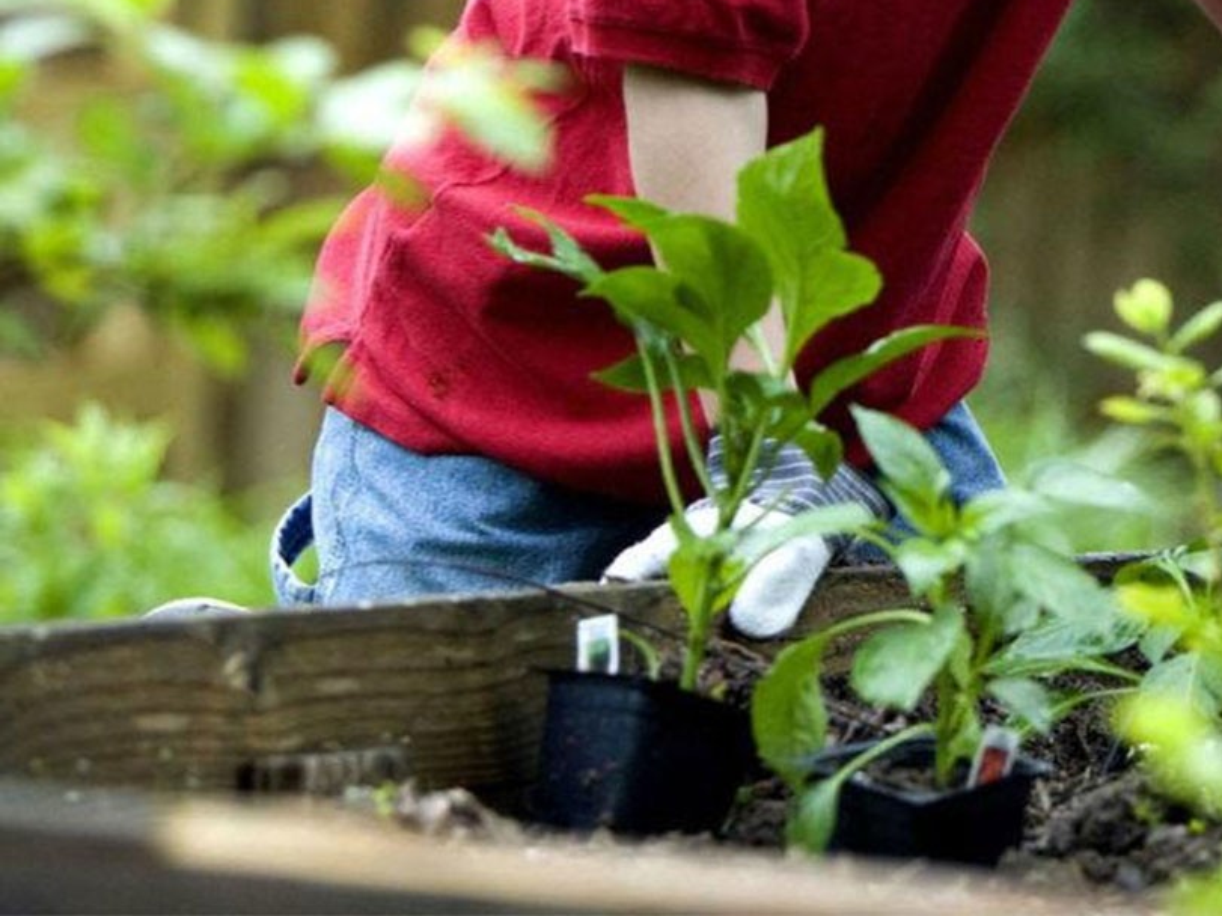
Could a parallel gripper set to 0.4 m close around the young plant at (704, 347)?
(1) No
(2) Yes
(2) Yes
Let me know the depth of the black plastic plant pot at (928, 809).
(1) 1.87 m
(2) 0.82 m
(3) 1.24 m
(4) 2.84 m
(1) 1.87 m
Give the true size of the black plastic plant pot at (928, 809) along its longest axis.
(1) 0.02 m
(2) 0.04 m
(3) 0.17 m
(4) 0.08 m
(4) 0.08 m
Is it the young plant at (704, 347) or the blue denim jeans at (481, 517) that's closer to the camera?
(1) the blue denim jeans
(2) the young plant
(2) the young plant
